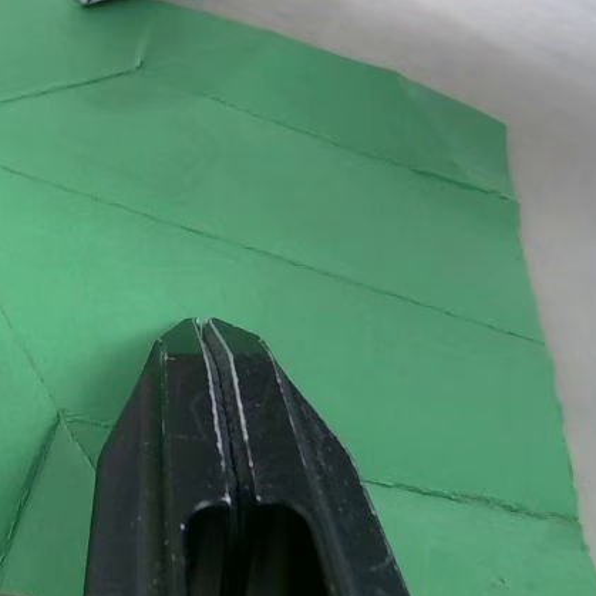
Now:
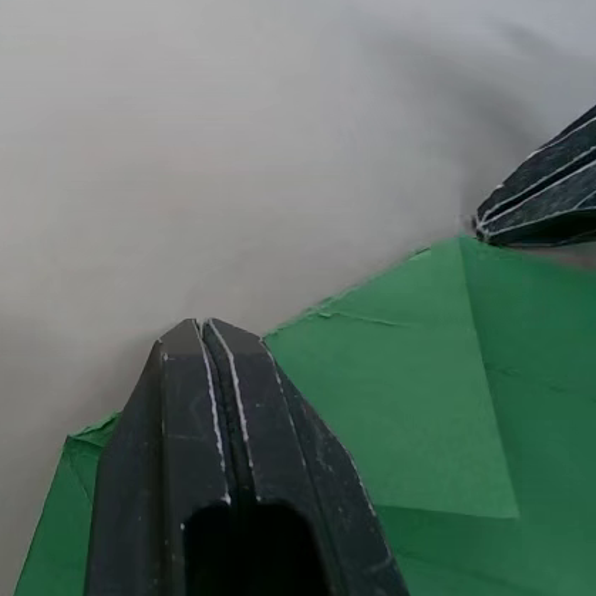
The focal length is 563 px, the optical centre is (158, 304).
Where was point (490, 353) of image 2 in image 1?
[148, 61]
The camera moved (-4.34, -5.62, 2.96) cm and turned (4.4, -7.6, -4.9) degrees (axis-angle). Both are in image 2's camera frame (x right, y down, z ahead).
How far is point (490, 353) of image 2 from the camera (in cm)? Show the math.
Same point in image 1: (148, 61)
Lens distortion: small
With the camera's turn undone = (148, 61) rotated by (-4.4, 7.6, 4.9) degrees = (241, 112)
Shift in x = 241 - 490 = -249 px
Pixels from centre = 241 - 158 = 83 px
Depth = (focal length · move right - pixels from centre · move ahead) / shift = (563 · (-4.34) - 83 · 2.96) / (-249) = (-2443.42 - 245.68) / (-249) = -2689.1 / (-249) = 10.8 cm
